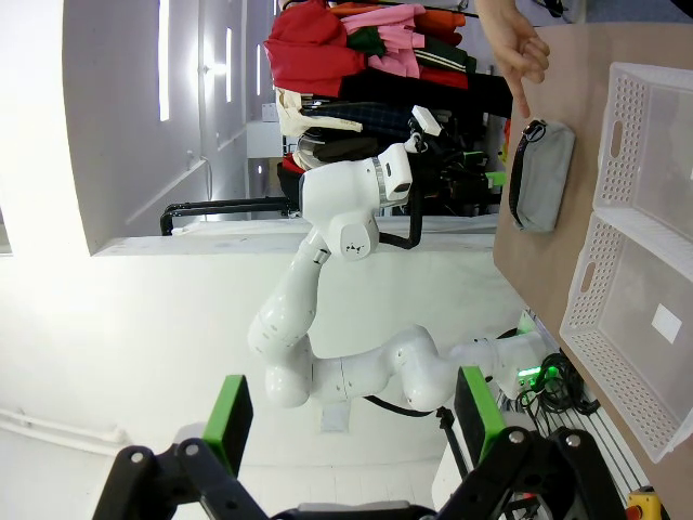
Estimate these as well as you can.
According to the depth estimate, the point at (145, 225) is 256cm from the camera.
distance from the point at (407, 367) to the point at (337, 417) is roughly 163cm
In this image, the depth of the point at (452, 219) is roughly 232cm.
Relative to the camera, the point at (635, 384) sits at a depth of 44cm.
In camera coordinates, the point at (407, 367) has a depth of 90cm.
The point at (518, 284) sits 85cm from the camera.
